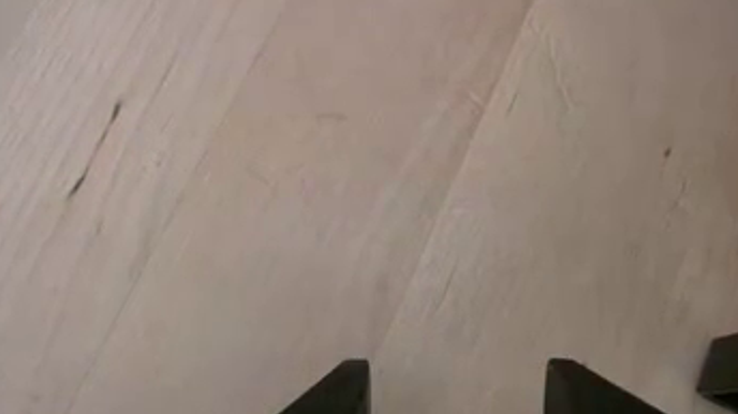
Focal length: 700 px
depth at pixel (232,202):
0.138 meters
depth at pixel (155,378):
0.128 meters
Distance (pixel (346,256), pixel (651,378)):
0.063 meters
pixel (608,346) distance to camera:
0.130 meters
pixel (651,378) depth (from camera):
0.129 meters
